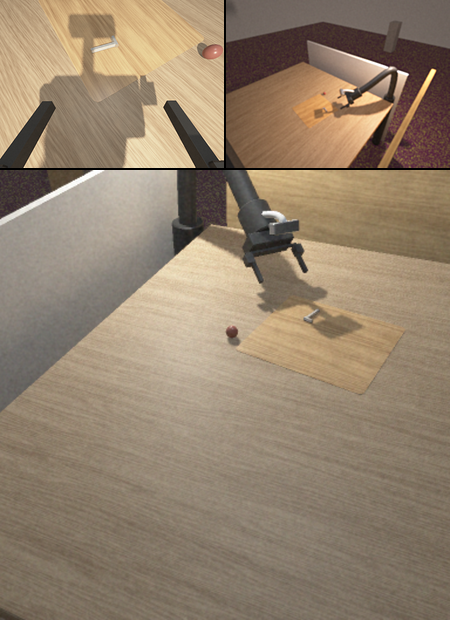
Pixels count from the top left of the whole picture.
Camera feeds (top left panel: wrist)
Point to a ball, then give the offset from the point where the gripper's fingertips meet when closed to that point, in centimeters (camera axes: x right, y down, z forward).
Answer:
(212, 52), offset (16.5, -7.0, 6.3)

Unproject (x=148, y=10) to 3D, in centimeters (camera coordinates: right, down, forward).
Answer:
(8.1, -16.1, 20.8)

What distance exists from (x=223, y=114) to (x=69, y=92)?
23.0cm

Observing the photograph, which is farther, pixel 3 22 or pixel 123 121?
pixel 3 22

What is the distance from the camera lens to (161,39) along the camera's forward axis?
0.181 meters

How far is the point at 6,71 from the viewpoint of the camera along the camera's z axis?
0.146 m

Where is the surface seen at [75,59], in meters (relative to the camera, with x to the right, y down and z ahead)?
(-0.060, -0.040, 0.157)

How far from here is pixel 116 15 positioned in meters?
0.197

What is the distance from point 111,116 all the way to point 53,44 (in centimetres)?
15.9

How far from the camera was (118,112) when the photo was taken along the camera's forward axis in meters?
0.133

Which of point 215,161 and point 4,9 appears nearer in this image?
point 215,161

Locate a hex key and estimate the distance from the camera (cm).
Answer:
(106, 46), 16.0 cm

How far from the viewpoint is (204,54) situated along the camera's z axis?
0.164 m

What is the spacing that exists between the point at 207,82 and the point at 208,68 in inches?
1.12

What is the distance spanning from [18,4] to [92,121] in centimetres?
28.2

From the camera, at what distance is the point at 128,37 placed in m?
0.179

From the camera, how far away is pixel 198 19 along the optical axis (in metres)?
0.207

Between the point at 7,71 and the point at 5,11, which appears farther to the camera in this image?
the point at 5,11

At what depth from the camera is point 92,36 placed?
0.579 ft
